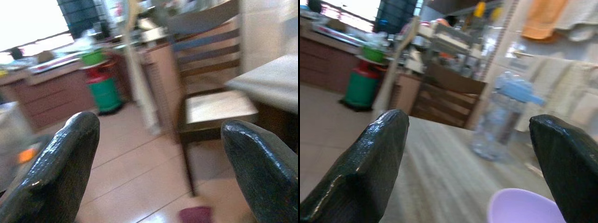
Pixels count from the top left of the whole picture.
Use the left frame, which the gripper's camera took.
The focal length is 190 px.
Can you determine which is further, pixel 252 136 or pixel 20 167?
pixel 20 167

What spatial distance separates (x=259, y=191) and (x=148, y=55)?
1019 millimetres

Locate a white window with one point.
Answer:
(28, 21)

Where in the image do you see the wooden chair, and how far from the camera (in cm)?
[210,107], 89.1 cm

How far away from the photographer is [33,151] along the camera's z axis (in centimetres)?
95.0

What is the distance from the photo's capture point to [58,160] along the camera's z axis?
0.062 metres

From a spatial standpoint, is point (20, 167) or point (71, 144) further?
point (20, 167)

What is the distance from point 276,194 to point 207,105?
34.62 inches

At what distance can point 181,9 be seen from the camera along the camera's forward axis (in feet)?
3.582

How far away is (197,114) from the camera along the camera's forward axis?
2.876 ft

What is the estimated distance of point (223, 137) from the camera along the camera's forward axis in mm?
99

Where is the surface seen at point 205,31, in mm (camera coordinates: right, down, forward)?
(277, -397, 941)

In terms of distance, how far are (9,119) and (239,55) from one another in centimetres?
114.6

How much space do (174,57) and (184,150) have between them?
49.2 cm

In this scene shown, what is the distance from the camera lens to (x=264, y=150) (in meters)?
0.068

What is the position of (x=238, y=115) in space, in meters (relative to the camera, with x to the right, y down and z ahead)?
(0.372, 0.017, 0.798)

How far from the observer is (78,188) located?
0.071 m

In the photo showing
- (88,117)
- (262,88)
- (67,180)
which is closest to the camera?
(67,180)

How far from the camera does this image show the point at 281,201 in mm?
62
